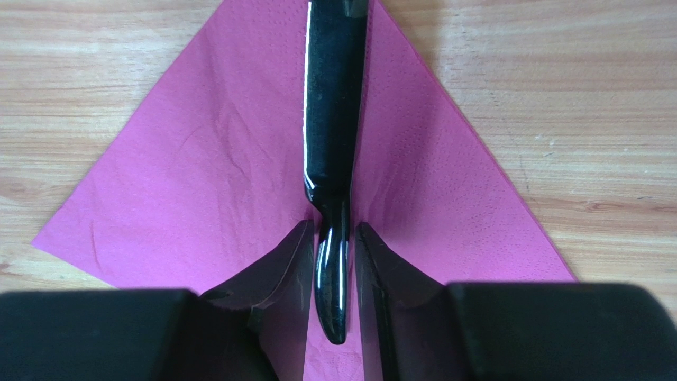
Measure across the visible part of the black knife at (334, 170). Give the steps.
True size ≈ 1.8 cm
Endpoints: (304, 169), (352, 172)
Size in the image = √((352 − 304)² + (172 − 169)²) = 48 px
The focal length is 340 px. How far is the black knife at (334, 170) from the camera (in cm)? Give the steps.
Depth = focal length × true size ÷ size in the image = 340 × 1.8 ÷ 48 = 12.8 cm
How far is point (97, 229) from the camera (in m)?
0.168
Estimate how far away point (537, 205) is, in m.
0.134
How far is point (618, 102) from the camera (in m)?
0.109
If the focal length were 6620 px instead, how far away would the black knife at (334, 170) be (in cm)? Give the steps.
Depth = focal length × true size ÷ size in the image = 6620 × 1.8 ÷ 48 = 248.2 cm
